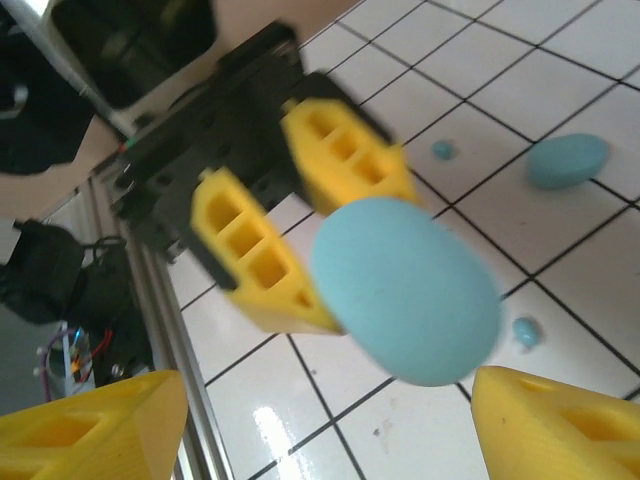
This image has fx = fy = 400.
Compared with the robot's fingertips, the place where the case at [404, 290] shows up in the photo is higher.
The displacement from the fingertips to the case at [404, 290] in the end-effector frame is 1.9 centimetres to the right, 1.8 centimetres up and 1.5 centimetres forward.
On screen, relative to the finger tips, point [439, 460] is lower.
